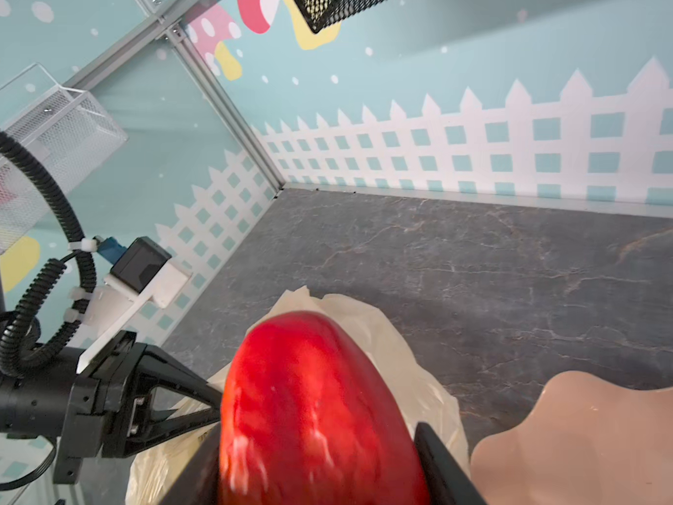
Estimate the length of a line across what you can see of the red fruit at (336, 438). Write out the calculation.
Actual size ≈ 4.5 cm
Edge pixels: (220, 438), (412, 438)
Apparent size = 412 - 220 = 192 px
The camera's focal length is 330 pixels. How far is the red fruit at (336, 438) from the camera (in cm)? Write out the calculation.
Distance from the camera = focal length · actual size / apparent size = 330 · 4.5 / 192 = 7.7 cm
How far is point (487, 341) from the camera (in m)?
0.395
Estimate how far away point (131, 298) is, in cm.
23.5
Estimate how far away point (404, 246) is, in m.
0.550
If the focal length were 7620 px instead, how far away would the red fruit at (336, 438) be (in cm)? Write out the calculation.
Distance from the camera = focal length · actual size / apparent size = 7620 · 4.5 / 192 = 178.6 cm
